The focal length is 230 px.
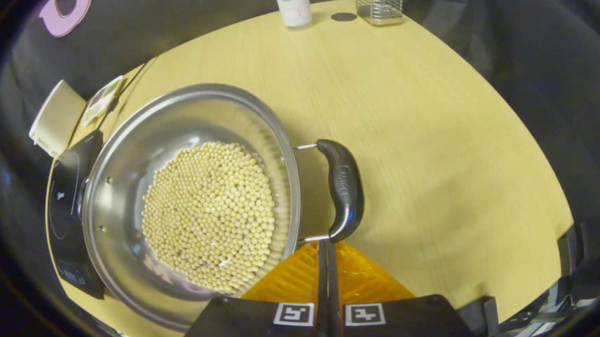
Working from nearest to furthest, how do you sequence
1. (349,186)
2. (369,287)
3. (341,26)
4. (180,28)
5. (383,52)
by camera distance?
1. (369,287)
2. (349,186)
3. (383,52)
4. (341,26)
5. (180,28)

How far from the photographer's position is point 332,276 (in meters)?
0.10

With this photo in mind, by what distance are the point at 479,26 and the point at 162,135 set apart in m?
0.89

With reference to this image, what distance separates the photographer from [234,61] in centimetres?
35.4

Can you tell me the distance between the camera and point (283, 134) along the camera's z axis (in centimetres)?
16.8

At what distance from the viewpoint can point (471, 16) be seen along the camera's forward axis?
39.6 cm

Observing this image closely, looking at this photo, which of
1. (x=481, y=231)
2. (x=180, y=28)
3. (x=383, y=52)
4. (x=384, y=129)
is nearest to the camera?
(x=481, y=231)

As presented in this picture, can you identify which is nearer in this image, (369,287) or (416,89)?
(369,287)

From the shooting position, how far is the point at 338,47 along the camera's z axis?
1.047ft

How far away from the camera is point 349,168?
14.4 centimetres

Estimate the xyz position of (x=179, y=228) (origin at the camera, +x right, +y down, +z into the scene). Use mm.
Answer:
(-138, 78, 223)

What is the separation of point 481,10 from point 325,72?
657 millimetres

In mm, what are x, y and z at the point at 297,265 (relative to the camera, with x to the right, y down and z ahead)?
(-3, 60, 113)

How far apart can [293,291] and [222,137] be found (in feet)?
0.70

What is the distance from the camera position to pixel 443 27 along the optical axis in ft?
1.60

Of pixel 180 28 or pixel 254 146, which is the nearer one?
pixel 254 146

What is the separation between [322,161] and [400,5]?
0.38 meters

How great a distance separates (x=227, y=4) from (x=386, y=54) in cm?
42.5

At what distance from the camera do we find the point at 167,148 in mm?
266

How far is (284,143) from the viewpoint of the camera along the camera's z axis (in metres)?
0.17

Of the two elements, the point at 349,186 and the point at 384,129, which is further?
the point at 384,129

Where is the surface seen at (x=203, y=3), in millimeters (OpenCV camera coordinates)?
(-257, -445, 369)

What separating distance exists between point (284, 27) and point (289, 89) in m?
0.23
